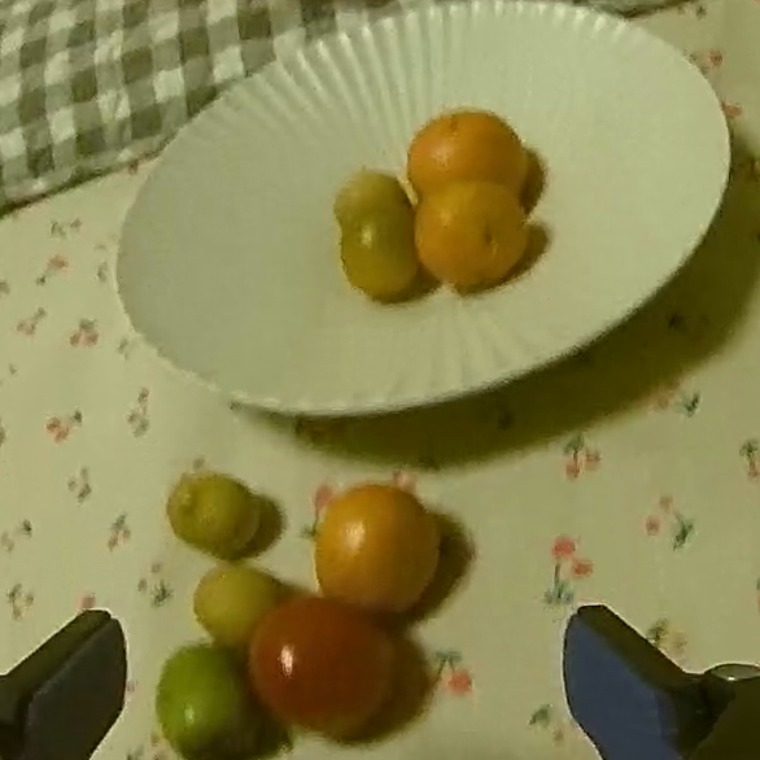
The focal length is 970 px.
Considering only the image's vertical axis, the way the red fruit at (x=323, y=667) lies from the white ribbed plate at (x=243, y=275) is down.
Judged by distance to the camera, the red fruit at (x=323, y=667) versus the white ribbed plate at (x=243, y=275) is closer.
